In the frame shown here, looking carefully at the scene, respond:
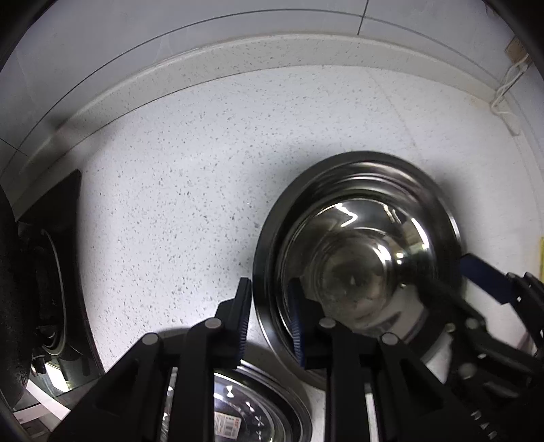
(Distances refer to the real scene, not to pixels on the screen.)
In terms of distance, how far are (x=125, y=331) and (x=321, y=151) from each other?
0.876ft

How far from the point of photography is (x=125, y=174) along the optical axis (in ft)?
0.606

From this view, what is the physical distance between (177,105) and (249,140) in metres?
0.110

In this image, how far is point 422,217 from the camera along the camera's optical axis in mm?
119

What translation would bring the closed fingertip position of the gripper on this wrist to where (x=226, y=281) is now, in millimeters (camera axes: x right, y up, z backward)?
(-35, -9, -35)

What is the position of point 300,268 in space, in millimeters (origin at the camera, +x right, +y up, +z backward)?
(21, -27, -139)

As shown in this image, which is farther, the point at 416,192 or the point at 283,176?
the point at 283,176

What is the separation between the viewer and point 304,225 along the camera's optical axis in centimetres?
13.4

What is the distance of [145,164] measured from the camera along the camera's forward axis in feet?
0.611

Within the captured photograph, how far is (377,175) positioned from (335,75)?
0.611 ft

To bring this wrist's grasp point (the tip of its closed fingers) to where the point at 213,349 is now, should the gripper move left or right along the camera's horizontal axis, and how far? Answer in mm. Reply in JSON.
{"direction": "left", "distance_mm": 21}

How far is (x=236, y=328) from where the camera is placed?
78 mm

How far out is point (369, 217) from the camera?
0.136 meters

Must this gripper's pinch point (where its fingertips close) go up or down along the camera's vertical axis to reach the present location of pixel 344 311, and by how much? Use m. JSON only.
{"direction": "down", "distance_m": 0.028}

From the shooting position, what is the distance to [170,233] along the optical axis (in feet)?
0.568

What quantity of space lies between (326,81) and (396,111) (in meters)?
0.098

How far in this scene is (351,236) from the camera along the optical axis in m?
0.145

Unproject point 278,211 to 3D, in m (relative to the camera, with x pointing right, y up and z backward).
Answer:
(0.005, 0.009, -0.119)

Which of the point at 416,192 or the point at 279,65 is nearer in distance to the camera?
the point at 416,192

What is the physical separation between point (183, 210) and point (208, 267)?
0.056 metres

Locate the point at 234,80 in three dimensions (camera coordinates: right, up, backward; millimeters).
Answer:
(-43, 181, -206)

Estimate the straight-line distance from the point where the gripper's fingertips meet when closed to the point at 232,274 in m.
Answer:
0.048

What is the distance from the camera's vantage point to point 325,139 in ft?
0.618

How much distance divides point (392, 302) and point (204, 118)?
0.251 metres

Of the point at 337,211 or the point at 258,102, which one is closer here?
the point at 337,211
